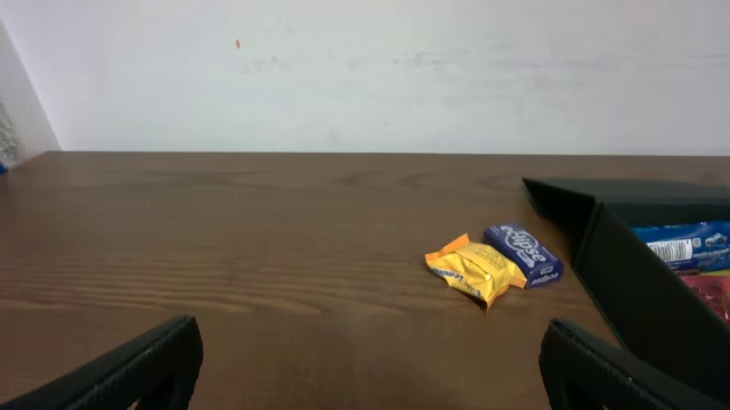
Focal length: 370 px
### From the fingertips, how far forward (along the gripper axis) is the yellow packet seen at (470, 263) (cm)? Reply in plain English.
Projected onto the approach axis, the distance from the fingertips to the yellow packet seen at (470, 263) comes to 20.7 cm.

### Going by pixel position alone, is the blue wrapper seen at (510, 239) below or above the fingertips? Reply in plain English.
In the image, the blue wrapper seen at (510, 239) is above the fingertips.

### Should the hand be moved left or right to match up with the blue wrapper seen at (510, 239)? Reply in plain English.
For alignment with the blue wrapper seen at (510, 239), the direction of travel is right.

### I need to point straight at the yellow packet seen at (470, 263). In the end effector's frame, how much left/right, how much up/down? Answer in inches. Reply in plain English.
To center the yellow packet seen at (470, 263) on the tool axis, the gripper moves 3.7 in right and 4.8 in down.

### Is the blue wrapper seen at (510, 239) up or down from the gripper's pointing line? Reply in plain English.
To aim directly at the blue wrapper seen at (510, 239), the end effector must shift, in its own frame, down.

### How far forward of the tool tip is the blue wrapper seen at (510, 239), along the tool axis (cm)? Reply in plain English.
Along the tool axis, the blue wrapper seen at (510, 239) sits beyond the tool tip by 24.5 cm.

